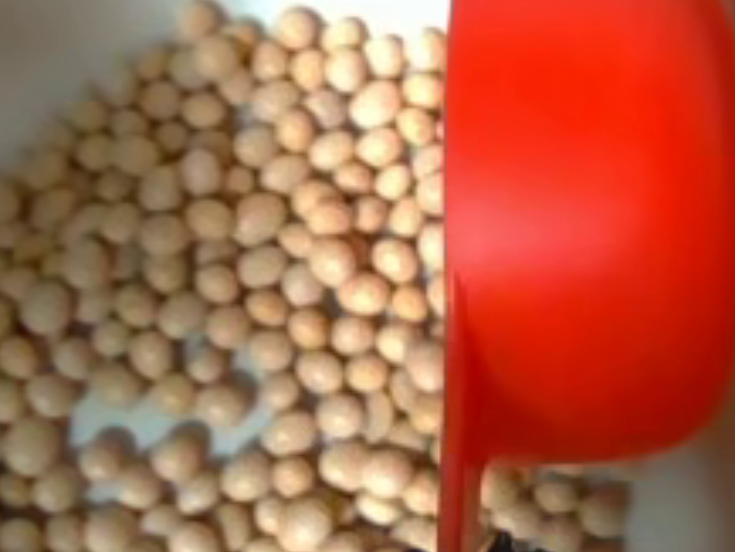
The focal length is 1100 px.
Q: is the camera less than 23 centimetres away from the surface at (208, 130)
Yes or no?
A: yes
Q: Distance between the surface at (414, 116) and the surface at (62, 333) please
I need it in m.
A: 0.061 metres
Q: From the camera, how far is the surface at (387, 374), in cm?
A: 16.0 centimetres
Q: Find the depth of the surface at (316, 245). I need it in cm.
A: 16.3 centimetres
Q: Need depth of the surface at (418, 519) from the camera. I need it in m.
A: 0.155 metres
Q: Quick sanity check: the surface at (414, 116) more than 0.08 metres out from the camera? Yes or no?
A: yes
